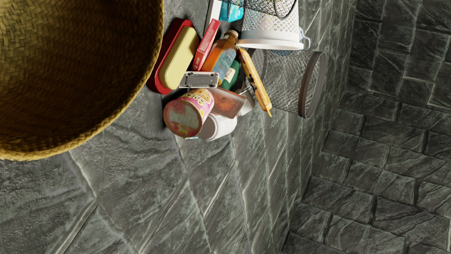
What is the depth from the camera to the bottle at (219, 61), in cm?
103.8
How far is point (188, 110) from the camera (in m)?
0.897
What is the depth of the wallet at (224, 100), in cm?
103.2
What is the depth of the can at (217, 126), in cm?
110.1
